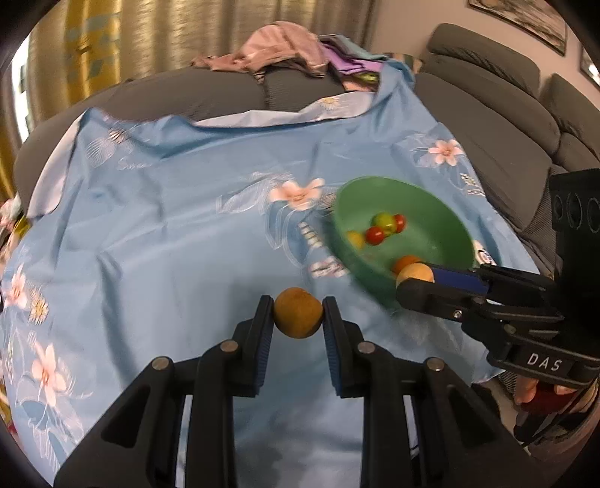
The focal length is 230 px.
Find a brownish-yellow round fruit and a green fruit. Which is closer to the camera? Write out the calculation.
Brownish-yellow round fruit: pixel (296, 311), depth ≈ 10.5 cm
Green fruit: pixel (384, 221), depth ≈ 33.3 cm
Depths: 10.5 < 33.3
Closer: brownish-yellow round fruit
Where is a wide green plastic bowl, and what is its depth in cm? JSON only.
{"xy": [434, 234], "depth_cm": 32.6}
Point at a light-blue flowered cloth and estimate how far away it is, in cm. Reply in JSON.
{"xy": [176, 221], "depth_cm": 28.6}
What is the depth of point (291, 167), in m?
0.442
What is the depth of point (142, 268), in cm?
25.6
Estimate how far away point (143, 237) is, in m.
0.262
